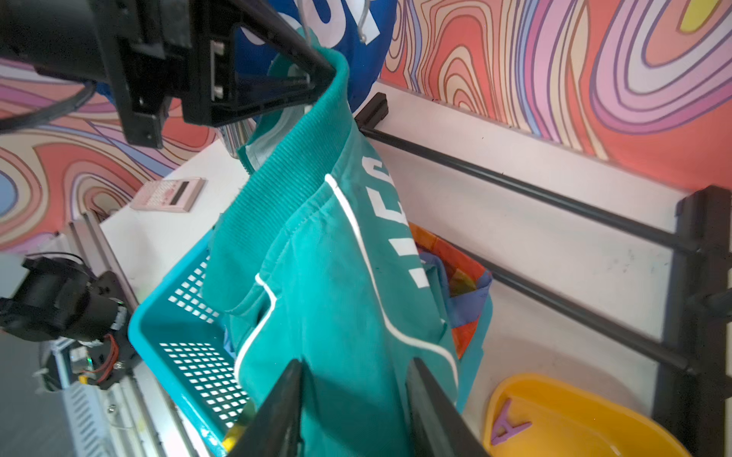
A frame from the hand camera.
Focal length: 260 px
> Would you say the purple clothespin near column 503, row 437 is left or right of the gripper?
right
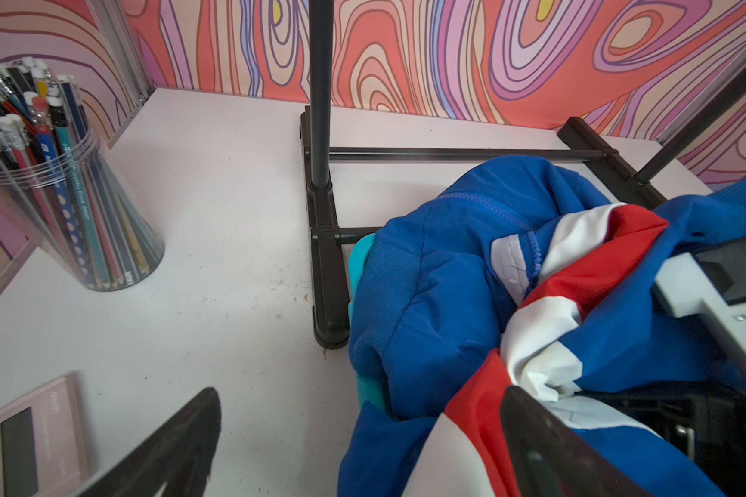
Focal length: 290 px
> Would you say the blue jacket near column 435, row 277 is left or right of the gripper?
right
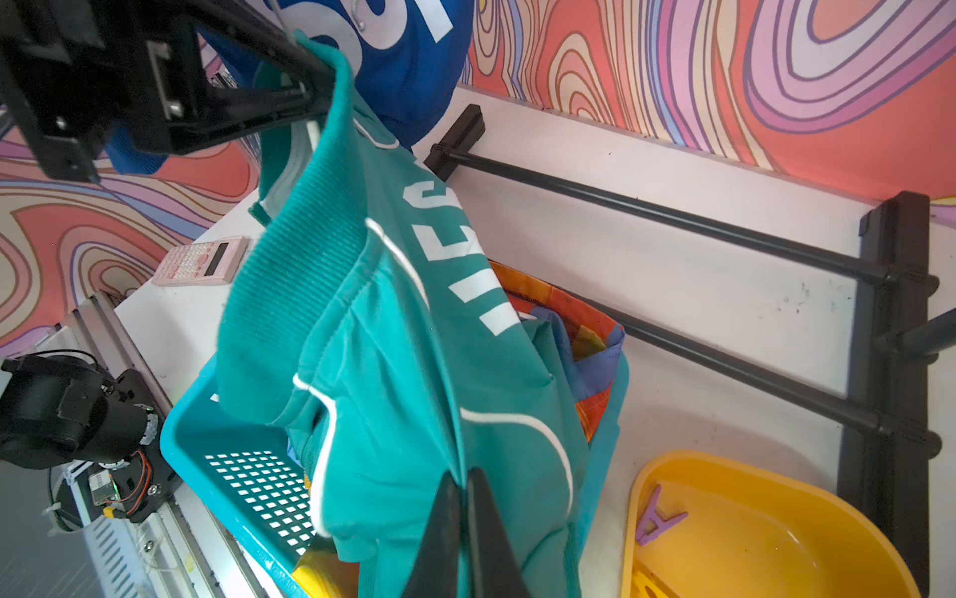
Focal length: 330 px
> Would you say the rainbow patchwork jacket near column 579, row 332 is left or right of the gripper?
right
